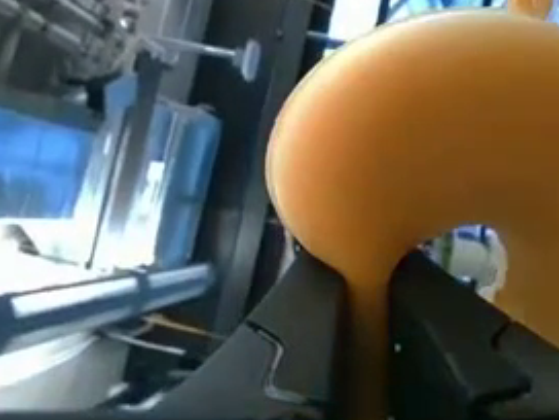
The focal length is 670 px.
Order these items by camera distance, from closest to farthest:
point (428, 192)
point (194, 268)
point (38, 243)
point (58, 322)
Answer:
1. point (428, 192)
2. point (58, 322)
3. point (38, 243)
4. point (194, 268)

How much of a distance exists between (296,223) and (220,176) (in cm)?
474.9

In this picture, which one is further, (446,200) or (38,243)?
(38,243)

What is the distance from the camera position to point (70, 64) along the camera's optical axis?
3421 millimetres

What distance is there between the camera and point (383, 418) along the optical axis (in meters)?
0.094

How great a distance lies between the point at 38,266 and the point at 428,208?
12.155ft

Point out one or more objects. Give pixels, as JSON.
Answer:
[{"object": "yellowish ring donut", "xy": [516, 184]}]

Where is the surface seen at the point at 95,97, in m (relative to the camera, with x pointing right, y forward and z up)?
(-0.900, 3.283, 0.552)

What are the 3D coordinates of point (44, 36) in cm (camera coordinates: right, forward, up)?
(-113.2, 320.5, 83.9)

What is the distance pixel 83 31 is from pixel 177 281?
1.453m

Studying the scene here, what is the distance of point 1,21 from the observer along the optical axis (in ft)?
9.542

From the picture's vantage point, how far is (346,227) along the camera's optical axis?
3.56 inches

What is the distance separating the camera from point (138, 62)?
366.7 cm

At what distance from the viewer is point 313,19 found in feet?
15.591

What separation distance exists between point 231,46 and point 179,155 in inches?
39.60

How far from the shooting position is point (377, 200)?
0.089 meters

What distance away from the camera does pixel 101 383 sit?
14.140ft

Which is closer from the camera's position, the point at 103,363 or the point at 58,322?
the point at 58,322
